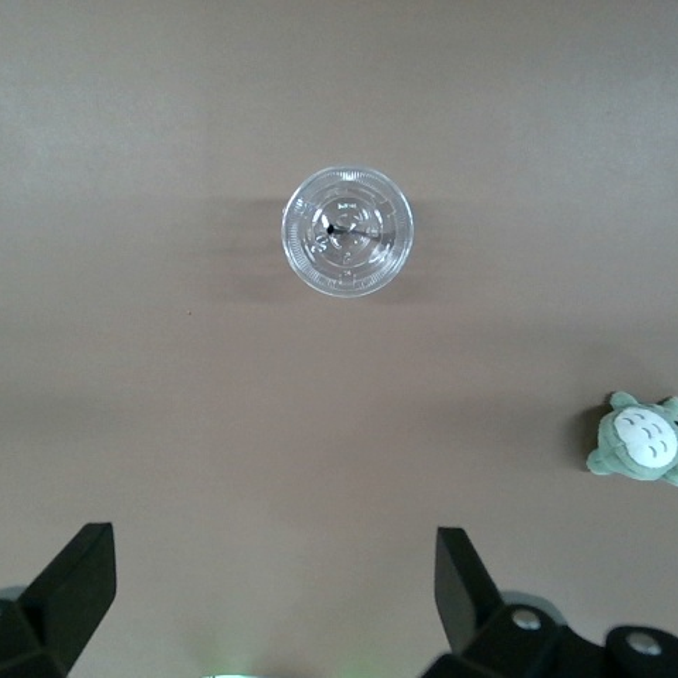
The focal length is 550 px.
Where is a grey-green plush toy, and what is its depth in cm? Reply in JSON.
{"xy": [647, 444], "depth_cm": 53.7}
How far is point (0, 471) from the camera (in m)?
0.616
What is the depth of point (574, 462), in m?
0.608
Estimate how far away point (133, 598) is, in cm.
65.3
